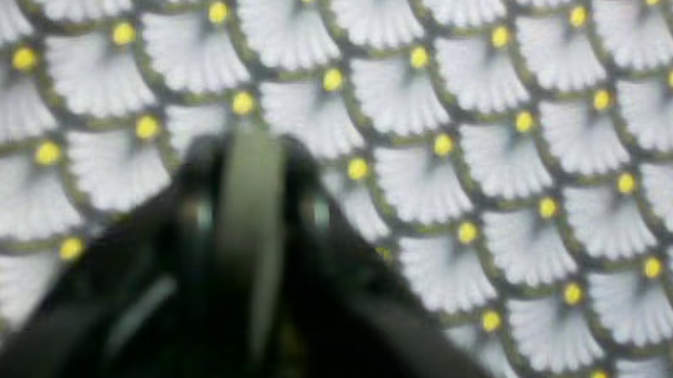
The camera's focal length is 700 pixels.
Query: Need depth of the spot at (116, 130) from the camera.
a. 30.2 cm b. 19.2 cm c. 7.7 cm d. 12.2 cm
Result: b.
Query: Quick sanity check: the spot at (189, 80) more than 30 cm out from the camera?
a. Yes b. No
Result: b.
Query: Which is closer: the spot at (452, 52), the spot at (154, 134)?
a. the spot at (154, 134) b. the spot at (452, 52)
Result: a.
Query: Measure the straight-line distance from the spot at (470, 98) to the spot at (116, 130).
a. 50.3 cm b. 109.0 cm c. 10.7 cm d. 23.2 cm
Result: c.
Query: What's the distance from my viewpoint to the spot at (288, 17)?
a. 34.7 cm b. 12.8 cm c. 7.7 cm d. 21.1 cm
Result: d.
